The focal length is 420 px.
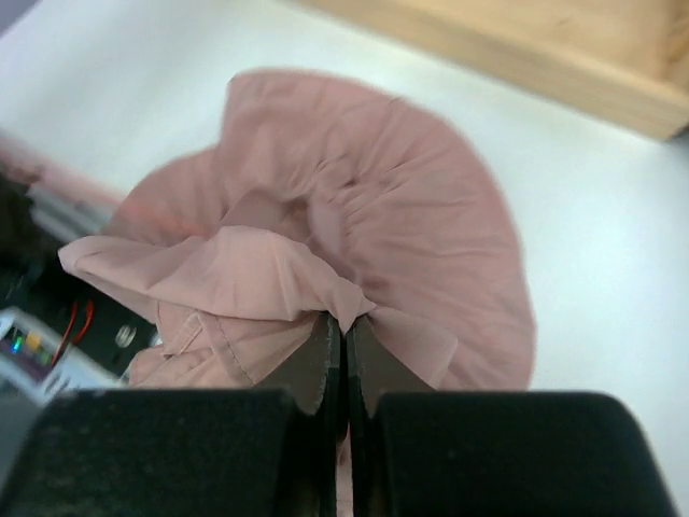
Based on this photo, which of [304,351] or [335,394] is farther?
[304,351]

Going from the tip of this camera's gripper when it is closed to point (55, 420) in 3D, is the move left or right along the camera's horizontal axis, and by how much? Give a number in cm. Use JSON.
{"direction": "left", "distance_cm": 2.2}

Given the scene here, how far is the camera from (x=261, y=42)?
468mm

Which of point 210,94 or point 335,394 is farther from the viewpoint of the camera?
point 210,94

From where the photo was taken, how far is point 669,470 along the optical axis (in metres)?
0.33

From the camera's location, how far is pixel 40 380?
35.9cm

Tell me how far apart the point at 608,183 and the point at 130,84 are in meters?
0.51

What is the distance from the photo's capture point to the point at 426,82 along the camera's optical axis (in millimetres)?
445

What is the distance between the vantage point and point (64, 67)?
46.5cm

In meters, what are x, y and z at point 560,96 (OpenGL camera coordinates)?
(0.210, 0.166, -0.415)

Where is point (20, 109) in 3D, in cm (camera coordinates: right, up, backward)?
(-35.3, 16.6, -44.9)

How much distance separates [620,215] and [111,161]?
19.73 inches

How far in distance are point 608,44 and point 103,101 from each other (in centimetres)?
54.7

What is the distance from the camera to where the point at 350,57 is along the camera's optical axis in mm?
458

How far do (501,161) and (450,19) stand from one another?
0.14 metres

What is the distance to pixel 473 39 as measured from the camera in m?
0.41

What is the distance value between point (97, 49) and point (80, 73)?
0.04m

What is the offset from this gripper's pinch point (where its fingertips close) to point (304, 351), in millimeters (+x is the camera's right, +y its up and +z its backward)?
(-9, -2, 48)

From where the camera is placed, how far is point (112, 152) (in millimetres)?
429

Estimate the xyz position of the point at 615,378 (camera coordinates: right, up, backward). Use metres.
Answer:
(0.222, -0.096, -0.347)

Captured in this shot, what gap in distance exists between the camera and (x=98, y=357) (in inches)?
14.02

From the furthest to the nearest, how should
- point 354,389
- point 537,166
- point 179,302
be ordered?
point 537,166
point 179,302
point 354,389

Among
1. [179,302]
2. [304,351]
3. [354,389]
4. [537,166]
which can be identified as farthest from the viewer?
[537,166]

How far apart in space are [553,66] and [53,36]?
54.5 cm

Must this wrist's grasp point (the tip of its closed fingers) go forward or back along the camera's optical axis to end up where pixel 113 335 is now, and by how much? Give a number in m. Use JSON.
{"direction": "forward", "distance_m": 0.212}

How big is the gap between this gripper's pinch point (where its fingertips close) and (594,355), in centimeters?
29.8

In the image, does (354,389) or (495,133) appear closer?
(354,389)
